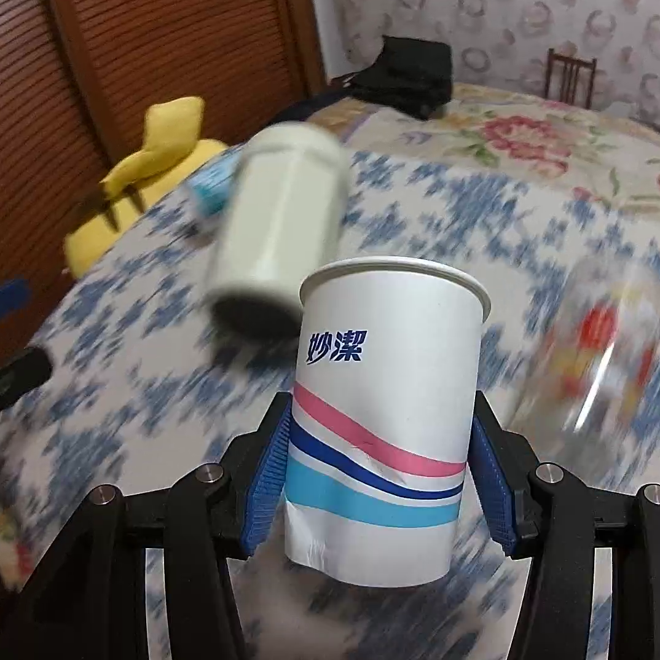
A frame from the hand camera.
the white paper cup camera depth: 9 centimeters
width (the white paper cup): 5 centimeters
